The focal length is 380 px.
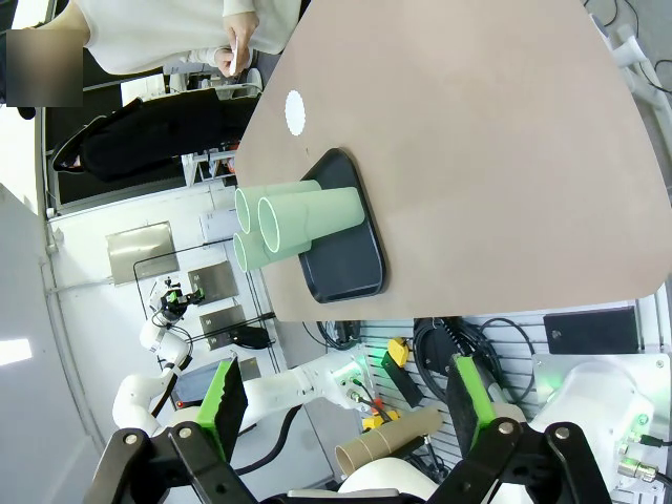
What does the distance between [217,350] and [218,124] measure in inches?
107.69

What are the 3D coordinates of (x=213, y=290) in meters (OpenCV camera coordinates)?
(-1.449, 0.332, 4.273)

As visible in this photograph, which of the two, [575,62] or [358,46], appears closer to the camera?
[575,62]

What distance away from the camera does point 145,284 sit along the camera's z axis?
3.961 metres

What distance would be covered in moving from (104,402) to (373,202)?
4333 millimetres

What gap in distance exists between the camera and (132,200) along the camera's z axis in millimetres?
4056

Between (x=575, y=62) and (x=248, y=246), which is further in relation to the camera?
(x=248, y=246)

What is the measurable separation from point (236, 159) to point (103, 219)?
3591mm

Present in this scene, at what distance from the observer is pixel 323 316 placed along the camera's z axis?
2.922ft

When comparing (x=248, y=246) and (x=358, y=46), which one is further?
(x=248, y=246)

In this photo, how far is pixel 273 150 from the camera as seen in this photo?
918 mm

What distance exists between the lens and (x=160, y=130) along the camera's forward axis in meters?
2.162

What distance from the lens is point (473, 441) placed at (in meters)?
0.104

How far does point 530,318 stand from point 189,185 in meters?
3.878

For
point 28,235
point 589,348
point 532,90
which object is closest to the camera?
point 532,90

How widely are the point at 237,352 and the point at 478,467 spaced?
450.9 cm

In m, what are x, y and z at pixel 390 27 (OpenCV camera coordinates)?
(0.071, -0.318, 0.445)

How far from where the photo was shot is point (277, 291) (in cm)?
116.8

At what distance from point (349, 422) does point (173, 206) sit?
3158mm

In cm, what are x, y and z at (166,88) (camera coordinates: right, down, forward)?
(-156.9, -158.6, 298.6)

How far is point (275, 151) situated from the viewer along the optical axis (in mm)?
902

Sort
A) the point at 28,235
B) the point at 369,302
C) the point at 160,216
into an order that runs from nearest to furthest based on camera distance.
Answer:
the point at 369,302 < the point at 28,235 < the point at 160,216

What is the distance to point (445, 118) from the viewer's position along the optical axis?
0.415 metres
